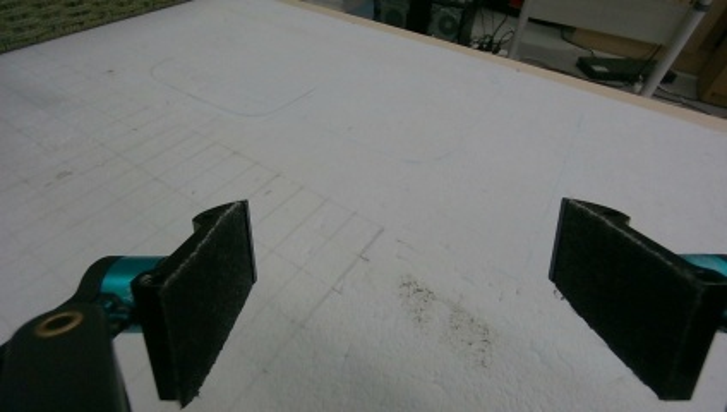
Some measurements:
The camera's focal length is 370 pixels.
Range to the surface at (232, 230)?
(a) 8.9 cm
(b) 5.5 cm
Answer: a
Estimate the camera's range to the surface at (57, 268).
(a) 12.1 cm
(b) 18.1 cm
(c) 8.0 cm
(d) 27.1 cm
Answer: b
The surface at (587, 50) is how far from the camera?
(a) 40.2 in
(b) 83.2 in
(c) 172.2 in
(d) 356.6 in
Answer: b
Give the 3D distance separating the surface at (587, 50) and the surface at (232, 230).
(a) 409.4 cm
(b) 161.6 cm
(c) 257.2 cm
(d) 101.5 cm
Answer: c
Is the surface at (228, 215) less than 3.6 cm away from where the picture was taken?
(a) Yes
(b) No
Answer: b
